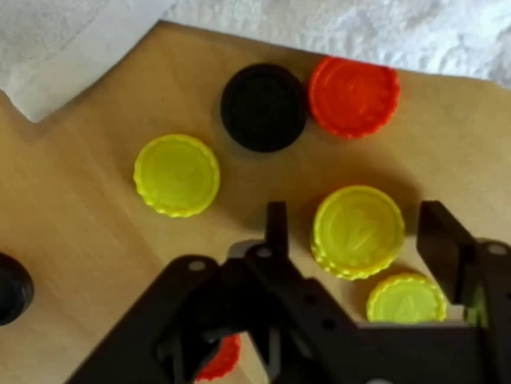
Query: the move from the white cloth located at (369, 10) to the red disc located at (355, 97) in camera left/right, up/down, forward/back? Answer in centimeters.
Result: 0.1 cm to the left; 2.3 cm down; 2.1 cm forward
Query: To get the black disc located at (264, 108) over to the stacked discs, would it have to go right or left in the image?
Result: Right
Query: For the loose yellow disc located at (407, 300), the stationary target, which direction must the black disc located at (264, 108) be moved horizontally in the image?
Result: Right
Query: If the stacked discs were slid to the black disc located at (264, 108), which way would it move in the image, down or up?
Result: Up
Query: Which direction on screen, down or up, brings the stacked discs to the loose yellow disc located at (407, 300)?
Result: Down
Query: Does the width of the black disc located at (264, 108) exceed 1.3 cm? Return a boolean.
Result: True
